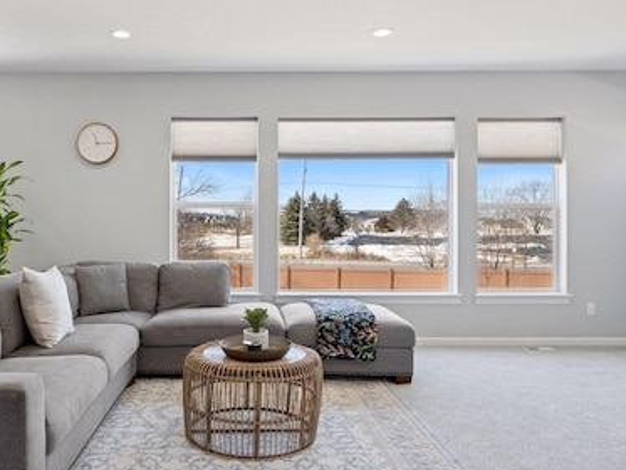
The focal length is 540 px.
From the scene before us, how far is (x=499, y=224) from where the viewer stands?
5535mm

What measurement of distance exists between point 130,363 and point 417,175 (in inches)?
127

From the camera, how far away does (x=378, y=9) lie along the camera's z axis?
3.57 m

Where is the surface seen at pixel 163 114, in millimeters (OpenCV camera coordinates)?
(-1398, -1118, 4885)

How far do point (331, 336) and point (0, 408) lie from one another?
8.26 ft

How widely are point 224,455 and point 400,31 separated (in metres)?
3.07

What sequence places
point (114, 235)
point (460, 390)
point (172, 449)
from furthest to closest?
point (114, 235)
point (460, 390)
point (172, 449)

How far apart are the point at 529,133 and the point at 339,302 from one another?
2516 millimetres

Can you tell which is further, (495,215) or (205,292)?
(495,215)

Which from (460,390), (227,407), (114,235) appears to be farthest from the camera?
(114,235)

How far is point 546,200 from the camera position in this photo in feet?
18.3

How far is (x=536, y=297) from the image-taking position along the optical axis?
5454 mm

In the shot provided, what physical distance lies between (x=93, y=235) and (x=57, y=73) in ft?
5.11

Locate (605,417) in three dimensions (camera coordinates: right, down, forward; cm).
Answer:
(168, 107, 355)

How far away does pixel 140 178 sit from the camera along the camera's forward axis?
4873 mm

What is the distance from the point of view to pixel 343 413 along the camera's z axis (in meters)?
3.35

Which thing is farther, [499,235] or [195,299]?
[499,235]

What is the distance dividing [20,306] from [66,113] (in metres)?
2.34

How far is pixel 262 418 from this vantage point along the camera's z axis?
10.2ft

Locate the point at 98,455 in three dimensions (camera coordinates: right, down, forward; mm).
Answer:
(-1060, 1090, 2571)

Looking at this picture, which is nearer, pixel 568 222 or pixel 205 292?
pixel 205 292

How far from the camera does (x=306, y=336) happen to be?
4.02m

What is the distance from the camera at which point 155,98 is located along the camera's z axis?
487 cm
